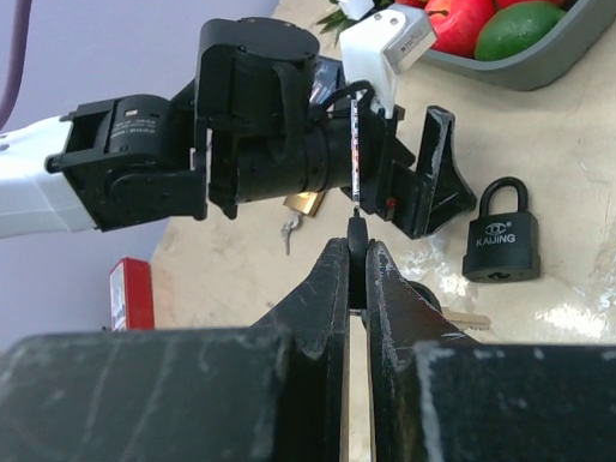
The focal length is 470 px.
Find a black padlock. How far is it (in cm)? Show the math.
Position in the image: (502, 245)
Opposite edges: (469, 229), (537, 229)
Size in the image = 537 - 469 = 68 px
Physical size: about 5.3 cm
Distance from the camera = focal length * physical size / size in the image = 470 * 5.3 / 68 = 36.6 cm
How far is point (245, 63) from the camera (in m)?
0.263
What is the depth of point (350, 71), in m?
0.351
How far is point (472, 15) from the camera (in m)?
0.436
